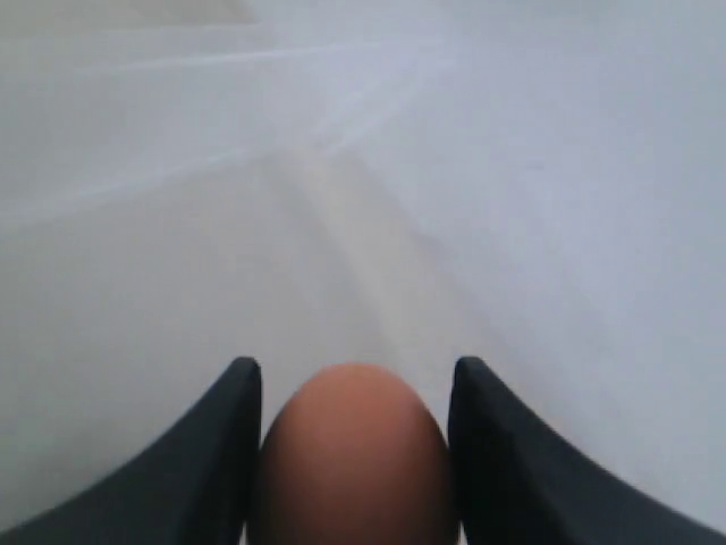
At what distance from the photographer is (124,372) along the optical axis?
157mm

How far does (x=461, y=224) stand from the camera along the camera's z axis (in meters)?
0.267

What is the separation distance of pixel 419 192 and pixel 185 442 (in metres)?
0.203

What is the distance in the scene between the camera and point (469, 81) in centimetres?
22.9

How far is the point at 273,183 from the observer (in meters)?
0.229

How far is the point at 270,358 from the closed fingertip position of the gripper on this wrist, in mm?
80

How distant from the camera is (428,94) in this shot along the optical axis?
240 millimetres

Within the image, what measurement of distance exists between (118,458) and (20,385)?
0.100ft

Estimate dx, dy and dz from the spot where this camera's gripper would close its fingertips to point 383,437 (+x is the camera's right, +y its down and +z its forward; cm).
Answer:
(0.4, -0.2, -3.2)

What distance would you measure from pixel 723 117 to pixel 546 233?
0.262 feet

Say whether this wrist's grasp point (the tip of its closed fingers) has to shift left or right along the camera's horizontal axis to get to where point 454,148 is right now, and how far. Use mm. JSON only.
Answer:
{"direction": "right", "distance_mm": 42}

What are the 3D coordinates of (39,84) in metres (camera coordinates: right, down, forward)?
(-0.101, -0.051, 0.176)

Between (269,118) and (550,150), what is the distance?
0.119 m

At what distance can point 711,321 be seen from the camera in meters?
0.243

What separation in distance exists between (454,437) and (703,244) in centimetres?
17.3

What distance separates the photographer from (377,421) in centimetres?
9.2

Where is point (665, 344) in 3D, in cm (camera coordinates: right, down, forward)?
(14.0, 4.4, 25.9)

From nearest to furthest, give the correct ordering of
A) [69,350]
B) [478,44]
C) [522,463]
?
[522,463] < [69,350] < [478,44]

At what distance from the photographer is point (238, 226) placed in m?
0.207

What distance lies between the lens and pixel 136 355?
6.37 inches

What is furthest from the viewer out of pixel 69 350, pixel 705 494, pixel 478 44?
pixel 705 494

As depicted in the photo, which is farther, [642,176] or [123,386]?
[642,176]

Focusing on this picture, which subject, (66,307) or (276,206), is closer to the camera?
(66,307)

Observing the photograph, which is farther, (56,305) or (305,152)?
(305,152)

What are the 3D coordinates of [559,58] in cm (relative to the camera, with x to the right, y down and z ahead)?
(7.4, -7.1, 21.0)

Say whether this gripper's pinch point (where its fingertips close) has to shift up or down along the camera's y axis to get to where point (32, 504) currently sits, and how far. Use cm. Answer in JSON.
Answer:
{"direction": "down", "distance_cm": 2.8}

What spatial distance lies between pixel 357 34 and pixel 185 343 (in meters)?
0.147
